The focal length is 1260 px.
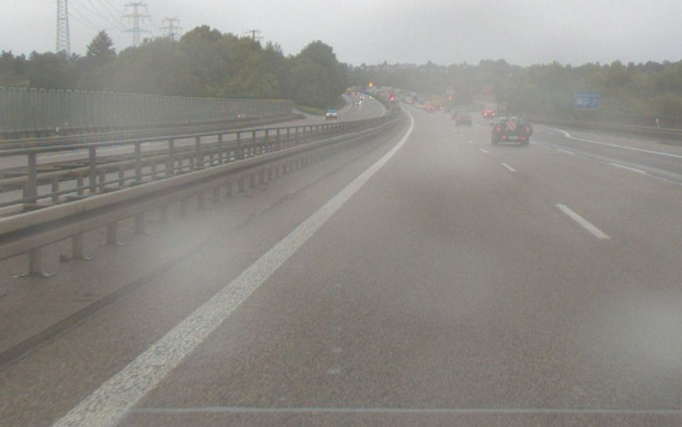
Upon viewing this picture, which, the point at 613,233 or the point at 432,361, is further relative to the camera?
the point at 613,233

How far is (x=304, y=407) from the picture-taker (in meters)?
6.82

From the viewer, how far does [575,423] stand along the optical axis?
6.39 metres

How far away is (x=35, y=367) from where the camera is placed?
314 inches

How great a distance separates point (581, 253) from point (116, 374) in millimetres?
7362

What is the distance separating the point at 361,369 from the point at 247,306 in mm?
2894

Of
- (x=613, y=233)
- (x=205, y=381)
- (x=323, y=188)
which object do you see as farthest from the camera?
(x=323, y=188)

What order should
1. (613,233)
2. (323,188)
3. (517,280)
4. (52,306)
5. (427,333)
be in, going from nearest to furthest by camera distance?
(427,333) → (52,306) → (517,280) → (613,233) → (323,188)

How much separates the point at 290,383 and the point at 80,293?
370 cm

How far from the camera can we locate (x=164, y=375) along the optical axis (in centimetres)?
773

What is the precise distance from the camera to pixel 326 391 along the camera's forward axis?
720 cm

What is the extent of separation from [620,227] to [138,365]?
1042 centimetres

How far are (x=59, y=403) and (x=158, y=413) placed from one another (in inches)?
27.0

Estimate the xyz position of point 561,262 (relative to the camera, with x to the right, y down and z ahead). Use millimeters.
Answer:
(2309, 500, 13159)

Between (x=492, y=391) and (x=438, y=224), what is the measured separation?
1063cm

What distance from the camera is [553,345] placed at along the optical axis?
862cm

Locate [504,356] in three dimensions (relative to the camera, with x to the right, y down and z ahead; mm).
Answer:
(1069, 884, 8260)

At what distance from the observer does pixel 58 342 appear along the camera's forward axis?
8759mm

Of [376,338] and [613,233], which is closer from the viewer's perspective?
[376,338]

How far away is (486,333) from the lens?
29.3 ft

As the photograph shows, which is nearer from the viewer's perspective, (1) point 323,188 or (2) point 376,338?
(2) point 376,338

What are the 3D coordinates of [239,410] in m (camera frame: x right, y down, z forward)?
(-0.52, 0.97, 6.74)

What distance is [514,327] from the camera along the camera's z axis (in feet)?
30.7
